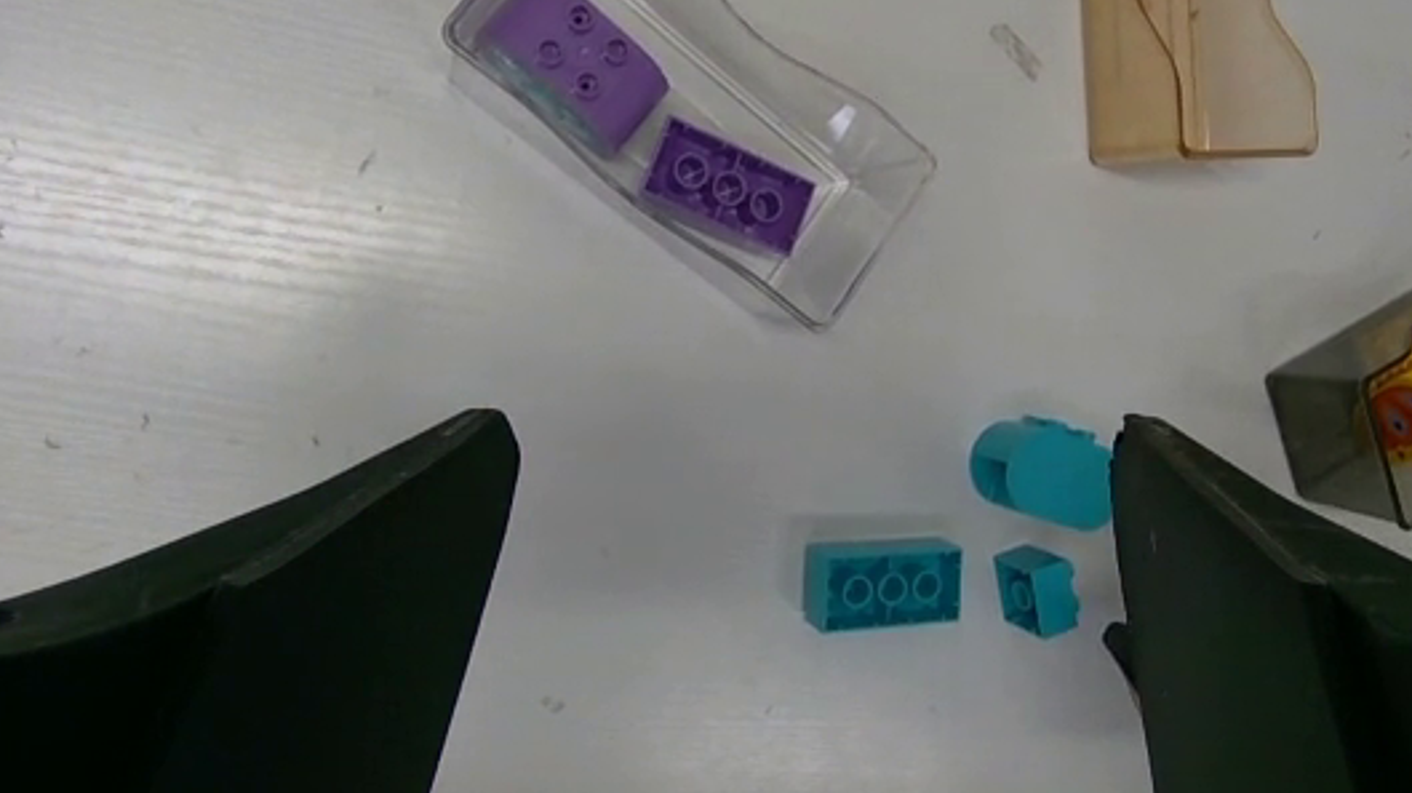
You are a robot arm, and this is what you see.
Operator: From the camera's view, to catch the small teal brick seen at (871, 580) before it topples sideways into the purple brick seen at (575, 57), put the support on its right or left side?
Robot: left
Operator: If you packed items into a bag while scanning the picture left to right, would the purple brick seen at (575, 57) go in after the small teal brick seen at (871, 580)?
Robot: no
